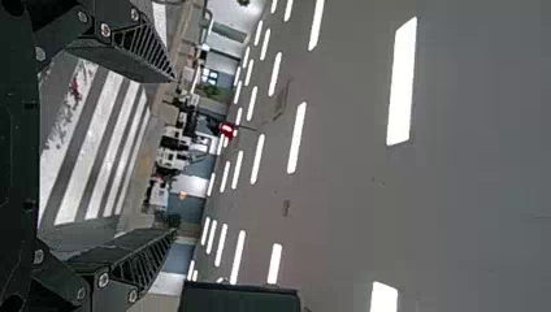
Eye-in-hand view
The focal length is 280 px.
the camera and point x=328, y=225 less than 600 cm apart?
yes

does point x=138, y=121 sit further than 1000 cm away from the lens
no

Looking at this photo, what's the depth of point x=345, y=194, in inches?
Approximately 119.8 in.

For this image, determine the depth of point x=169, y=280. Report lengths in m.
12.218 m.

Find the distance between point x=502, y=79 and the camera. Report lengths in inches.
Around 68.1 in.

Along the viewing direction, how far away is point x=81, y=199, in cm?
It's 313.7 cm away.

